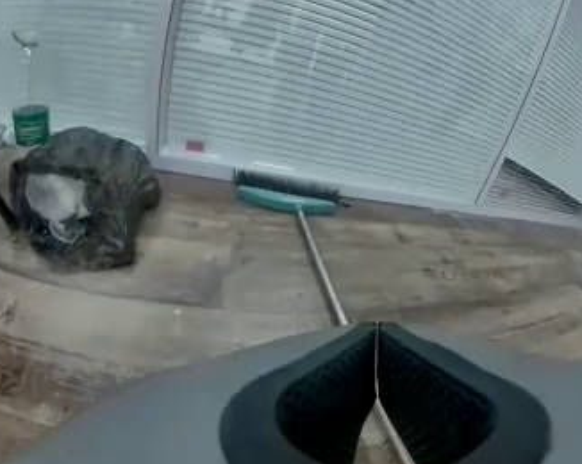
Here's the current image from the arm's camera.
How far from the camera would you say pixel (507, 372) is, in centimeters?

5.4 centimetres

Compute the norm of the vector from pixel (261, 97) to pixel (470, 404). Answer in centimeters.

76.0 centimetres

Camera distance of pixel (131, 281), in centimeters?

44.8 centimetres

